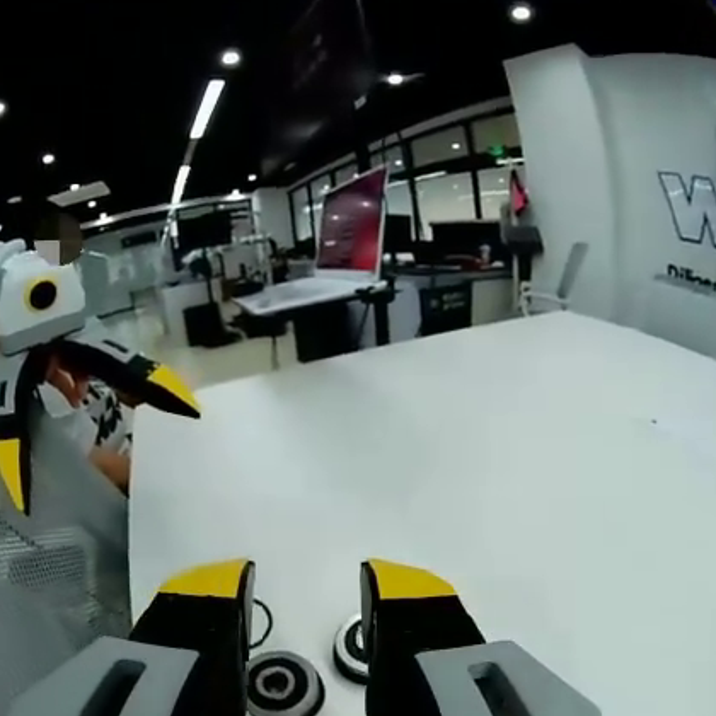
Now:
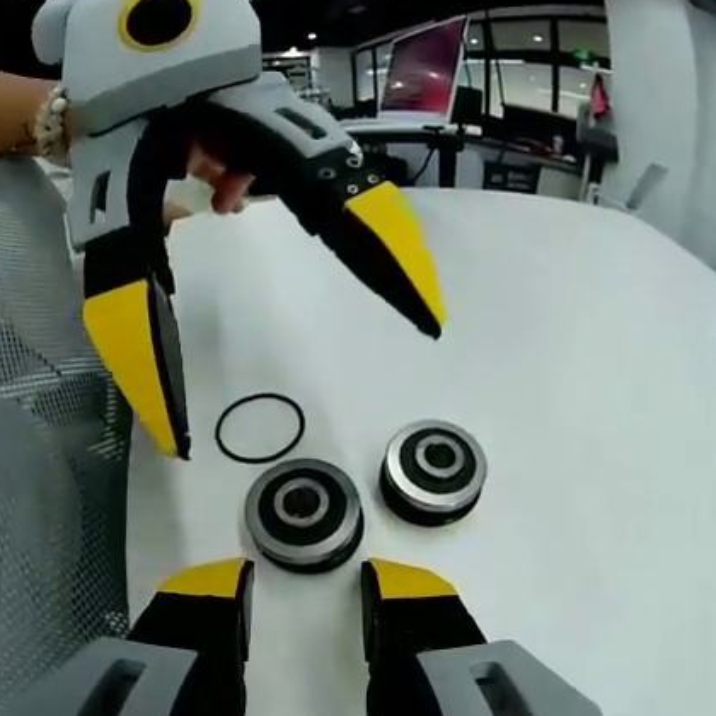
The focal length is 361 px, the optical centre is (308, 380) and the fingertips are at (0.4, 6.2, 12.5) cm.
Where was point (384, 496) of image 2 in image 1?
[337, 668]
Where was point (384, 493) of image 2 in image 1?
[337, 665]
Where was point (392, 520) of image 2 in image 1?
[347, 684]
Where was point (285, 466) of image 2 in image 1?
[260, 657]
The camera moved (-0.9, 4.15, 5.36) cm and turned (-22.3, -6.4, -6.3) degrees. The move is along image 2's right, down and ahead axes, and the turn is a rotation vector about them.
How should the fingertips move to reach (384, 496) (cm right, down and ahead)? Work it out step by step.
Same point in image 1: (337, 668)
Lens distortion: too large to triangulate
Depth by eye ≈ 13.5 cm
Right of the camera ≈ 3.0 cm
Down from the camera ≈ 4.6 cm
Offset = (right, down, depth) − fingertips = (3.0, 4.6, 13.5) − (0.4, 6.2, 12.5) = (2.6, -1.6, 1.0) cm
Between the fingers? maybe
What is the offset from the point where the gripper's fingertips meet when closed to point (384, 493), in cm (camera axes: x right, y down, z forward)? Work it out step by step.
Same point in image 1: (337, 665)
Lens distortion: too large to triangulate
Depth by eye ≈ 13.5 cm
Right of the camera ≈ 3.0 cm
Down from the camera ≈ 4.4 cm
Offset = (right, down, depth) − fingertips = (3.0, 4.4, 13.5) − (0.4, 6.2, 12.5) = (2.6, -1.8, 1.0) cm
Between the fingers? maybe
